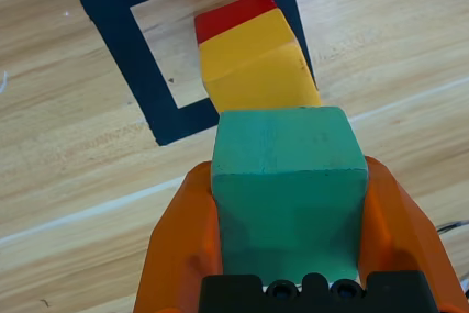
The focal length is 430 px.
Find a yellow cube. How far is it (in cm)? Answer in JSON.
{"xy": [253, 64], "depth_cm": 15.8}
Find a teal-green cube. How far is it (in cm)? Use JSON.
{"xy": [289, 174], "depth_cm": 11.7}
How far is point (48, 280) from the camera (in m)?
0.315
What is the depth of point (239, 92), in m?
0.164
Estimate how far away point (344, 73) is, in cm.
25.8
